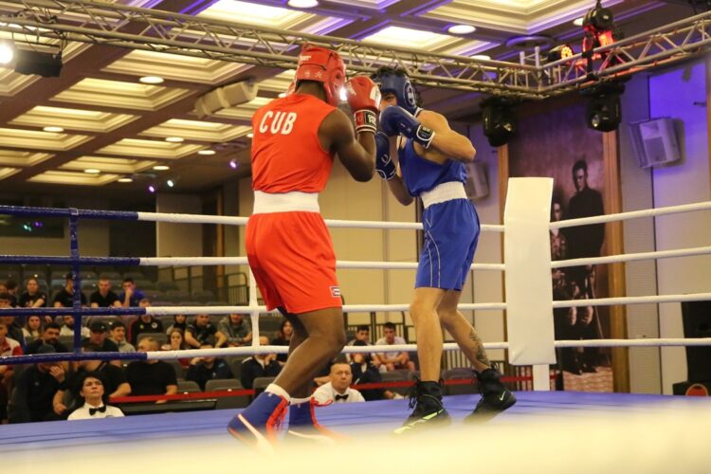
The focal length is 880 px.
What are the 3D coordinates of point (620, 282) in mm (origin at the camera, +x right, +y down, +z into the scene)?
(2740, 466, 9062)

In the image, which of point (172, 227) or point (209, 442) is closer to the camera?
point (209, 442)

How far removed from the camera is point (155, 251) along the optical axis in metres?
17.6

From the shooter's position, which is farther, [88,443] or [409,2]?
[409,2]

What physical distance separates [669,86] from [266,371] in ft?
16.4

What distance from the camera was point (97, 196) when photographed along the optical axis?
665 inches

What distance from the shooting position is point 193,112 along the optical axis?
1074 cm

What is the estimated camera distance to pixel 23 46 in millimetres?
8070

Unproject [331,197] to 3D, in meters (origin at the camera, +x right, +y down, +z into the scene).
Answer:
(-0.36, -0.59, 13.23)

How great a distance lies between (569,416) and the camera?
3.30 m

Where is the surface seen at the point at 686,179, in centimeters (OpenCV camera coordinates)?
(328, -57, 866)

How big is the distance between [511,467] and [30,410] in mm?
5325

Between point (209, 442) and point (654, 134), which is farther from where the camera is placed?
point (654, 134)

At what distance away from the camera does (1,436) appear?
10.3ft

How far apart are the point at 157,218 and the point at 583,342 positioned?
2.17 m

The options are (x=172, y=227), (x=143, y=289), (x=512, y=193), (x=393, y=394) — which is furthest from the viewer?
(x=172, y=227)

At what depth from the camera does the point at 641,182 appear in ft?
29.7

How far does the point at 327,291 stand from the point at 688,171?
7.05 m

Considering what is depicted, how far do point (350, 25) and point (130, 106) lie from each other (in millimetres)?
3576

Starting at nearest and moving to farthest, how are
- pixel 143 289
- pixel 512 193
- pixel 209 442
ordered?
pixel 209 442
pixel 512 193
pixel 143 289

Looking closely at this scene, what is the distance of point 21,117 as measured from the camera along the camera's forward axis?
11.0m

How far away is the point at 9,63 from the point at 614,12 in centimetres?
516

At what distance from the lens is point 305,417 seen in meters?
2.71
